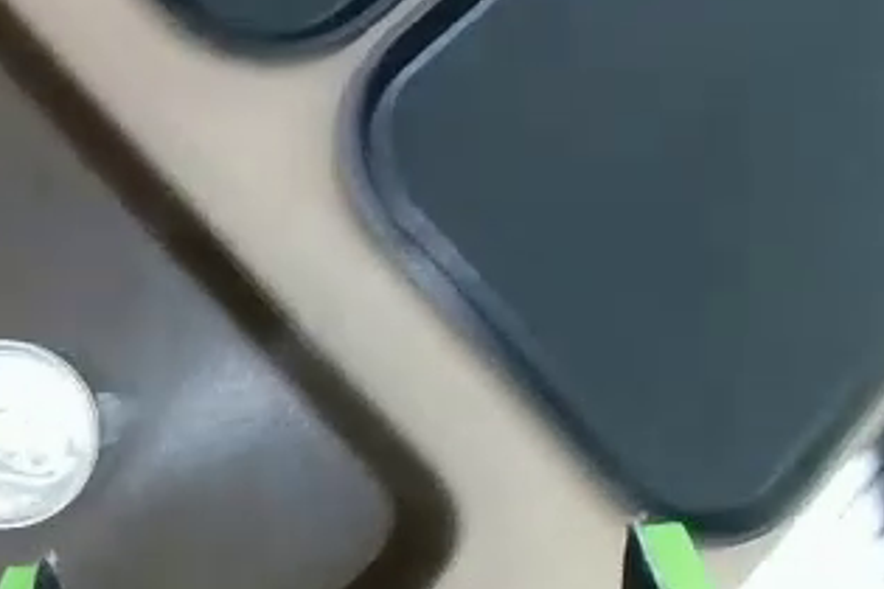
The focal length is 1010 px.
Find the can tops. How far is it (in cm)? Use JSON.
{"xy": [4, 430], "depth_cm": 26.7}
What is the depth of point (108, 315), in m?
0.389
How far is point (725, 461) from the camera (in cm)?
40.8
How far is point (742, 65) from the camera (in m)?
0.424
